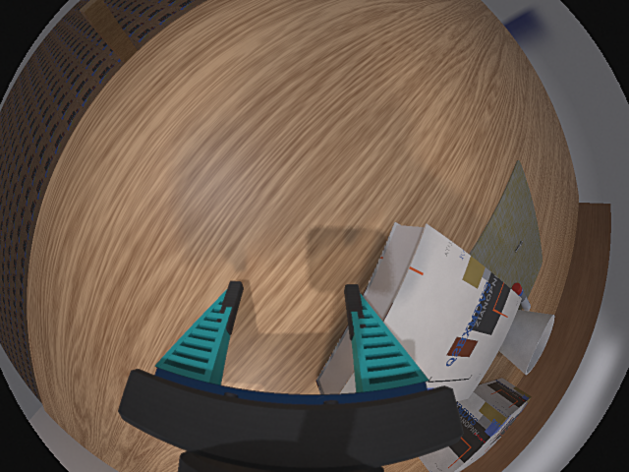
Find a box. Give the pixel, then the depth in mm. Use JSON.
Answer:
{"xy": [468, 413], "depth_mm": 170}

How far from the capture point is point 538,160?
0.674 feet

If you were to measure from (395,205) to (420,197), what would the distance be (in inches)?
0.98

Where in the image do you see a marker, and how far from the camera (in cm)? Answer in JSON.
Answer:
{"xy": [521, 293], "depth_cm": 18.2}

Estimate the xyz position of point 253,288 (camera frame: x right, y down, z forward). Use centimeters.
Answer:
(-3.9, 3.3, 12.7)

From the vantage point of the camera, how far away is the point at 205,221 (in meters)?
0.118

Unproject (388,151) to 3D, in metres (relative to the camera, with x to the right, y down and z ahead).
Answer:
(0.054, -0.061, 0.139)

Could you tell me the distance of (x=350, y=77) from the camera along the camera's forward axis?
128 mm

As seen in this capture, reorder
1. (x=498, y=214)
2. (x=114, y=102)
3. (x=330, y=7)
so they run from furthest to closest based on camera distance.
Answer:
1. (x=498, y=214)
2. (x=330, y=7)
3. (x=114, y=102)

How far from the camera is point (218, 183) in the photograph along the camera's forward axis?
117 millimetres

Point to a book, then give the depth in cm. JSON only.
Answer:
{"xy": [431, 312], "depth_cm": 11.6}

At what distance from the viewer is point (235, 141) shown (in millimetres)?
117

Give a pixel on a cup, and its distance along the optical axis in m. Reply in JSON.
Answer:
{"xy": [524, 337], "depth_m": 0.139}

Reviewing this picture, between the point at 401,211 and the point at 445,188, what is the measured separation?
5.4 centimetres

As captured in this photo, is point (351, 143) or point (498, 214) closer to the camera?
point (351, 143)

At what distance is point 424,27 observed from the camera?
0.454ft

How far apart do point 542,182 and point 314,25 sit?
0.425 metres

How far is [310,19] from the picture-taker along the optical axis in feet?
0.377

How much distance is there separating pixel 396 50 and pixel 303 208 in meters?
0.177

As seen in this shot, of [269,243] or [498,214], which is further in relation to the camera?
[498,214]

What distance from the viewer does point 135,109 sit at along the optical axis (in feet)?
0.315
